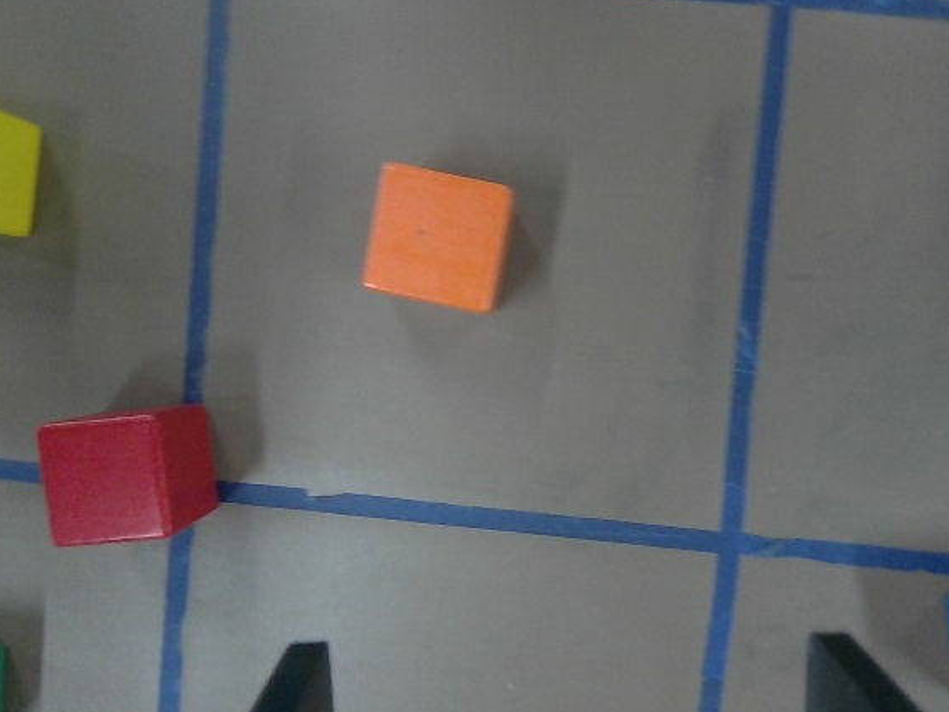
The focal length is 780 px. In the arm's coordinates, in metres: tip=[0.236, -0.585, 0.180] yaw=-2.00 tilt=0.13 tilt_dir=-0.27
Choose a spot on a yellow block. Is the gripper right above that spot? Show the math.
Yellow block: pixel (2, 144)
Going straight down, the gripper lands at: (543, 508)
Gap right in the picture ≈ -0.214 m
Gap up in the picture ≈ 0.154 m
Picture right, in the arm's axes = (cos(yaw), sin(yaw)) = (cos(-2.00), sin(-2.00)) = (-0.416, -0.909)
Picture up, in the arm's axes = (-sin(yaw), cos(yaw)) = (0.909, -0.416)
Move = gap right × picture right + gap up × picture up = -0.214 × (-0.416, -0.909) + 0.154 × (0.909, -0.416) = (0.229, 0.130) m
Target = tip + move = (0.236, -0.585) + (0.229, 0.130) = (0.465, -0.455) m
Distance to move = √(0.229² + 0.130²) = 0.263 m
Lined up (within 0.02 m)? 0.263 ≥ 0.02, so no
